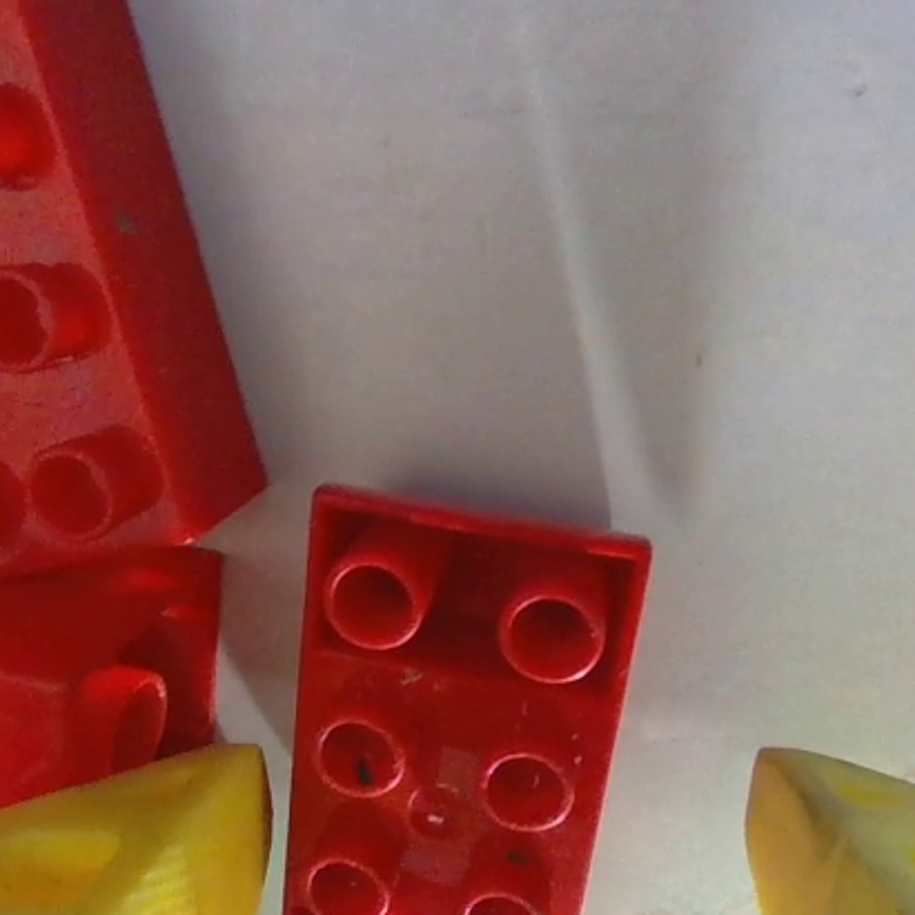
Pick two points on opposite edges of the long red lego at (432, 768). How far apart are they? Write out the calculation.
True span ≈ 3.1 cm
Endpoints: (294, 746), (602, 797)
Span in the image = sqrt((602 - 294)^2 + (797 - 746)^2) = 312 px
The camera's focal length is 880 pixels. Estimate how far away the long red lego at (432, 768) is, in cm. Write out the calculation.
Distance = focal length * true span / span in the image = 880 * 3.1 / 312 = 8.7 cm
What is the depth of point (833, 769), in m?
0.09
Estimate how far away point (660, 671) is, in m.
0.10
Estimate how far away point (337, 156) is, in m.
0.09
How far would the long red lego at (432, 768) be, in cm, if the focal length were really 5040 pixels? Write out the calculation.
Distance = focal length * true span / span in the image = 5040 * 3.1 / 312 = 50.1 cm
